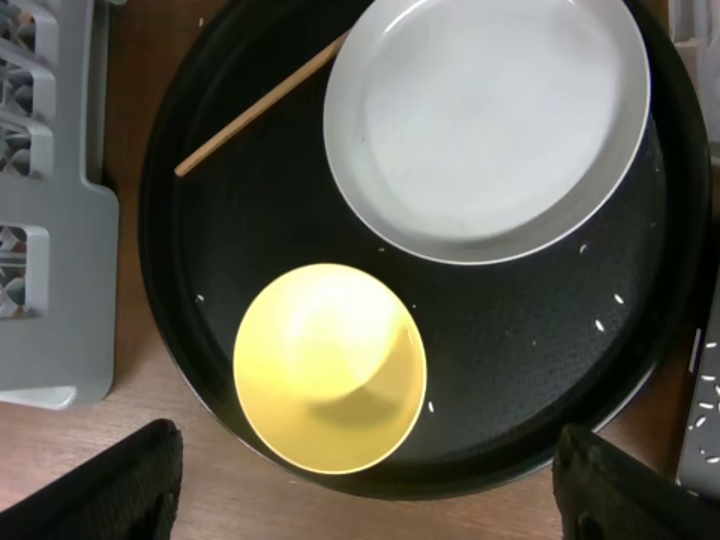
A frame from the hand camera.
<question>The surface at (329, 362) — depth?</question>
<answer>31.9 centimetres.</answer>
<question>Can you tell how far the surface at (477, 249) is from the camera?</question>
<answer>29.5 centimetres.</answer>
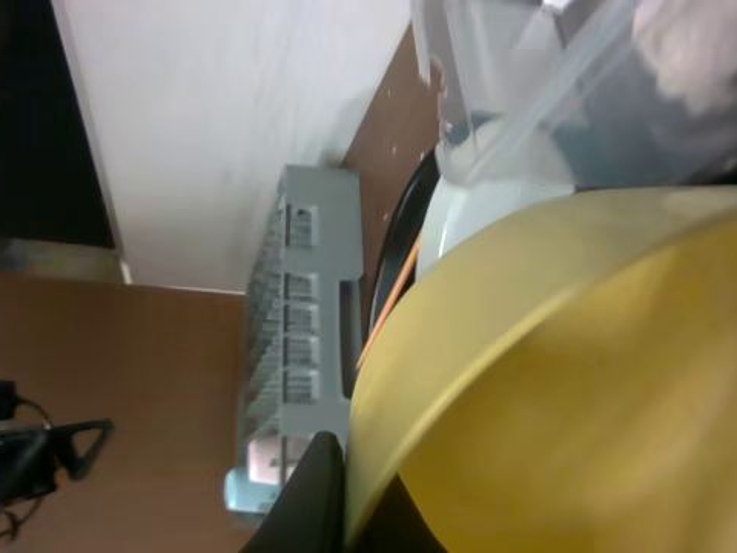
<question>The surface at (49, 212) — depth?</question>
<answer>86.7 centimetres.</answer>
<question>Can you tell how far the surface at (519, 530) is from the camera?</question>
<answer>13.4 centimetres.</answer>
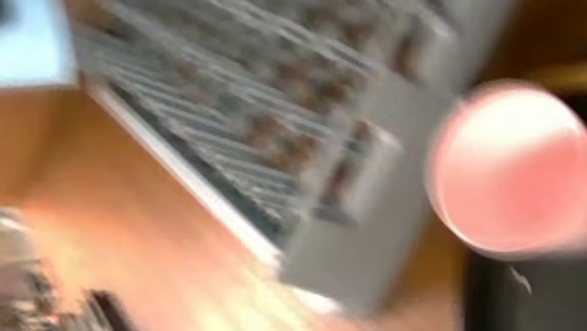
<question>The surface at (352, 232) — depth?</question>
<answer>37.3 centimetres.</answer>
<question>Can you tell how far the surface at (477, 57) is from the camera?</question>
<answer>37.5 centimetres.</answer>
